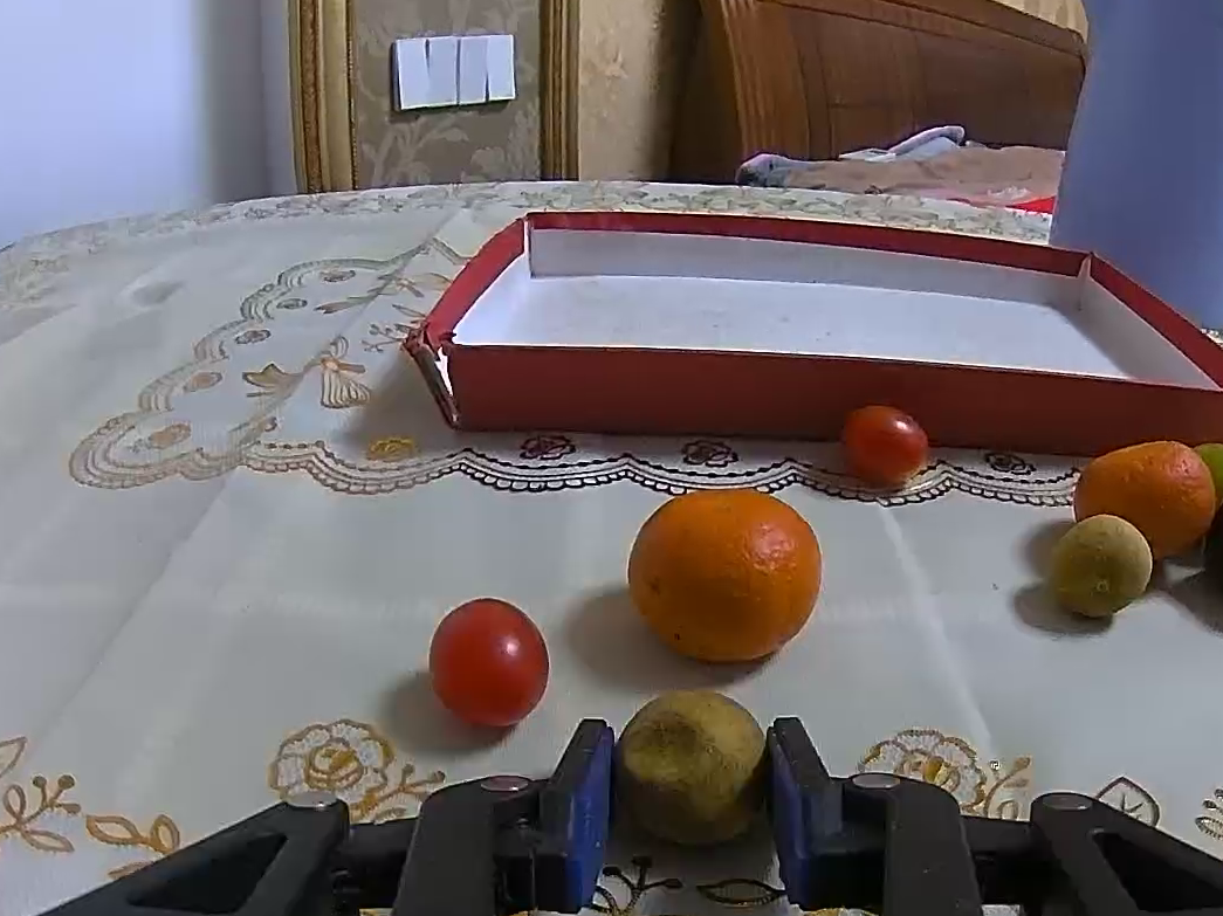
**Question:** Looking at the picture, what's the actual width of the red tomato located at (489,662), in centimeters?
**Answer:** 2.5 centimeters

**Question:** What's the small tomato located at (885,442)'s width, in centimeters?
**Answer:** 2.9 centimeters

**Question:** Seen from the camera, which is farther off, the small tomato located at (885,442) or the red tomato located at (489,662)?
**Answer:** the small tomato

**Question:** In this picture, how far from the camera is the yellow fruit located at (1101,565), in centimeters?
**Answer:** 21.2 centimeters

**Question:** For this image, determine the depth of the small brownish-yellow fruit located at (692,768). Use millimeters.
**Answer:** 137 millimeters

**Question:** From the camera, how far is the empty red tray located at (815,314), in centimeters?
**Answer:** 41.0 centimeters

